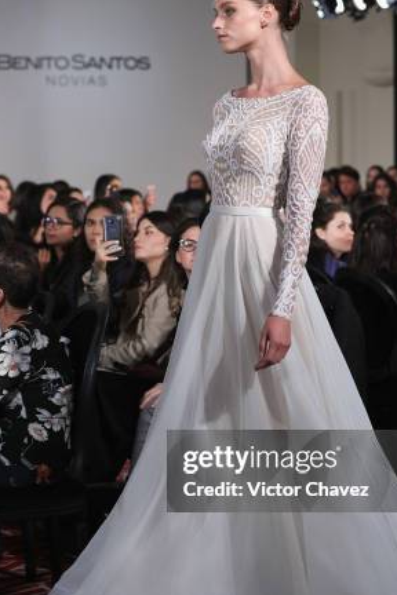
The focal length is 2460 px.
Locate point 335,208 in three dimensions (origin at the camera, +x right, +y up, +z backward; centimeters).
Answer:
(59, 38, -1064)

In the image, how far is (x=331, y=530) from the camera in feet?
17.3

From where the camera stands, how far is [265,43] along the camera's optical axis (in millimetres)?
5332

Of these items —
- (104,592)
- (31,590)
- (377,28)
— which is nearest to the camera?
(104,592)

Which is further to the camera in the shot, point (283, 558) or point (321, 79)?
point (321, 79)

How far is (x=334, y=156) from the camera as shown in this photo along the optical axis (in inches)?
1076

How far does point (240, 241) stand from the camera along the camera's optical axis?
537cm

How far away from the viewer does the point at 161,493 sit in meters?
5.29

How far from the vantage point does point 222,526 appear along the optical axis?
206 inches

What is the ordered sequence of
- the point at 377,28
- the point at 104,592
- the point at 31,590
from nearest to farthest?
the point at 104,592 → the point at 31,590 → the point at 377,28

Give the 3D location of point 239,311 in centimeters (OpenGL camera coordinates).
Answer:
(9, -3, -534)

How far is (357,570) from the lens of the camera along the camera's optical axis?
17.1 ft

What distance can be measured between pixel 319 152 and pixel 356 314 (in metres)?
2.38

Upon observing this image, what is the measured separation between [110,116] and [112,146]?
13.5 inches

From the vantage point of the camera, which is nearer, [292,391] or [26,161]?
[292,391]

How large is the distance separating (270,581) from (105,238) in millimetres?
4006

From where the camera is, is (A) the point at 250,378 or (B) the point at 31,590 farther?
(B) the point at 31,590

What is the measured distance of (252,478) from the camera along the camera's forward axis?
528 centimetres

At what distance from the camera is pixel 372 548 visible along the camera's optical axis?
5.28 m

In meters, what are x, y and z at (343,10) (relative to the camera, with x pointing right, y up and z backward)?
(1.27, 2.51, -21.51)

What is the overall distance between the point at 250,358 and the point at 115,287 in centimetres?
474

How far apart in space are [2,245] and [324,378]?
152cm

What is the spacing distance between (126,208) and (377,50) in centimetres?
1339
